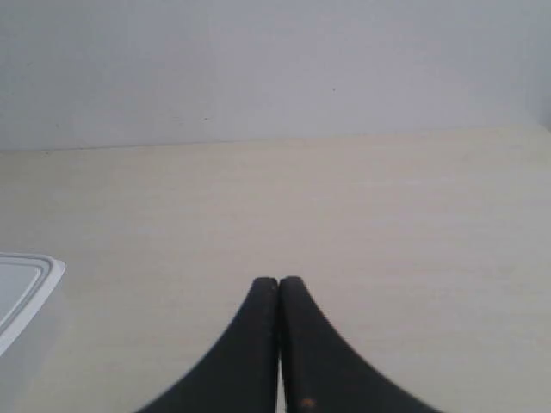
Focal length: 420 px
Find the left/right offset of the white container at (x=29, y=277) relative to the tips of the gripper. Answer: The lateral offset of the white container at (x=29, y=277) from the gripper fingertips is 19.4 cm left.
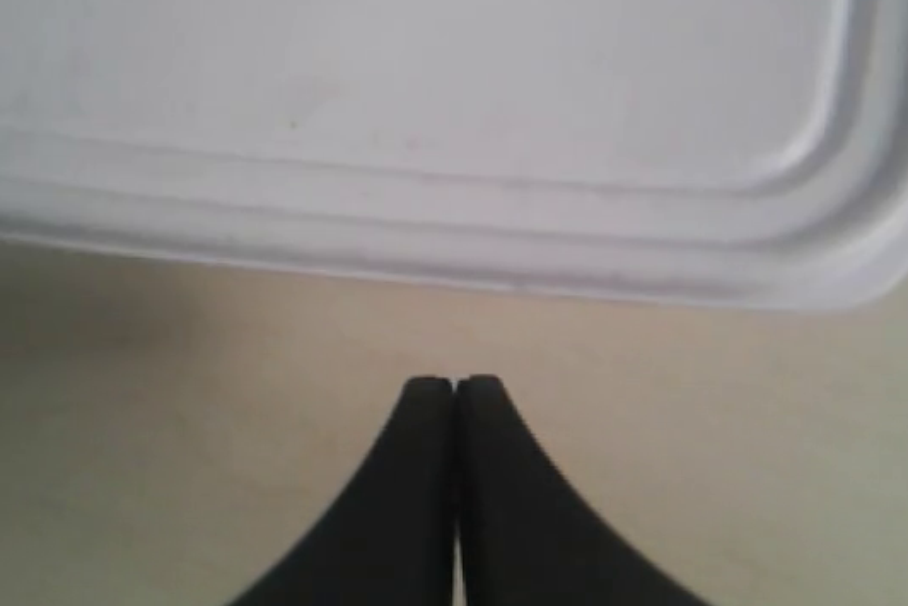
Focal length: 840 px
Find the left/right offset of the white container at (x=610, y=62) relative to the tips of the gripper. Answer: The lateral offset of the white container at (x=610, y=62) from the gripper fingertips is 3.3 cm right.
